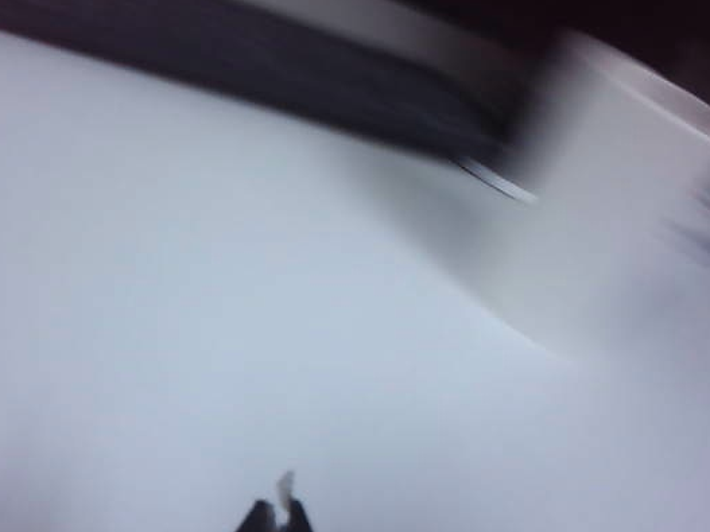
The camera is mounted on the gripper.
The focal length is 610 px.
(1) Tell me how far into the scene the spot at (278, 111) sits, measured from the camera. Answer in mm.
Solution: 380mm
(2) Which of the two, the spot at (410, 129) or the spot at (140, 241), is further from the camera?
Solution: the spot at (410, 129)
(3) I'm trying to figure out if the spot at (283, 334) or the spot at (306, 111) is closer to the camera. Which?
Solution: the spot at (283, 334)
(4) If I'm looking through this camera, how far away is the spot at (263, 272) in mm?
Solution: 253mm
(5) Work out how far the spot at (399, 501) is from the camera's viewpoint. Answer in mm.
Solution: 195mm
